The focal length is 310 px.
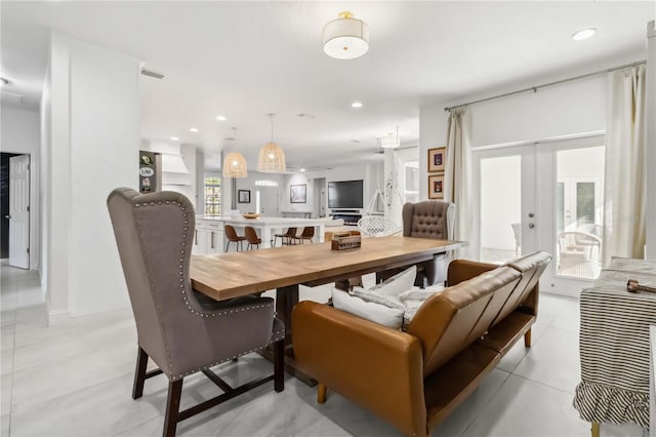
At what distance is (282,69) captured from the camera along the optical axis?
3.46m

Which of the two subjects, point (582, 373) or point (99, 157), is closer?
point (582, 373)

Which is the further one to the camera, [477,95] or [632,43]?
[477,95]

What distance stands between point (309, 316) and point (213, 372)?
0.90 meters

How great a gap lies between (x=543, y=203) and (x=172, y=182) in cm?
702

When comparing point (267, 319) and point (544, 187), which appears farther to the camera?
point (544, 187)

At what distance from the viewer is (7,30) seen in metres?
2.73

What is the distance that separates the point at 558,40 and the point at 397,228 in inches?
129

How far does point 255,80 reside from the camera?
3.76m

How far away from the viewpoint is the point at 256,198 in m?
12.9

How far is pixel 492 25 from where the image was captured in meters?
2.63

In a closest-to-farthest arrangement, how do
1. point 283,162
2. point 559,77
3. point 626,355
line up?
point 626,355
point 559,77
point 283,162

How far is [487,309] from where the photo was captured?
138 cm

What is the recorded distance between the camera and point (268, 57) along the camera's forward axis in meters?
3.20

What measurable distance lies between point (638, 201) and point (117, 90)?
204 inches

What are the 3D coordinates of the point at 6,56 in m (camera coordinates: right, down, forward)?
(-3.30, -1.66, 3.23)

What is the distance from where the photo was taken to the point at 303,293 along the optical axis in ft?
12.9

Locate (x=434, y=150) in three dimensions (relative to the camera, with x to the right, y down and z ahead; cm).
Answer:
(161, -103, 476)

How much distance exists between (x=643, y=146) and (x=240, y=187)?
11.5 metres

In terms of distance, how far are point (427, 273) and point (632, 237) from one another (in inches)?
78.8

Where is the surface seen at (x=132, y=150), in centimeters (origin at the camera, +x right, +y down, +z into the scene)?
(-198, -69, 319)

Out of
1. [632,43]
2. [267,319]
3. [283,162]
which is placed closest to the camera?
[267,319]

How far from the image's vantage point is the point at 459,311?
1102 mm
